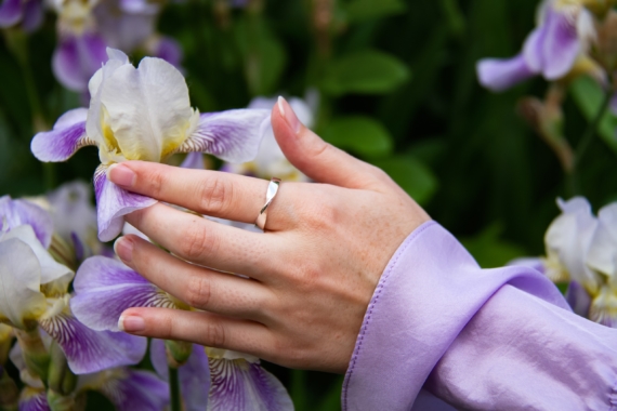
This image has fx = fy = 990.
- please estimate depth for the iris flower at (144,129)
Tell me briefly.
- 37.5 centimeters or so.
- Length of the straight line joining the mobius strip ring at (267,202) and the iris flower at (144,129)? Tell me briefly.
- Approximately 5.4 centimeters.
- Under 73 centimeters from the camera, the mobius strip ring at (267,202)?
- yep
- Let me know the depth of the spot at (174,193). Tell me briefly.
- Close to 36.7 centimeters.
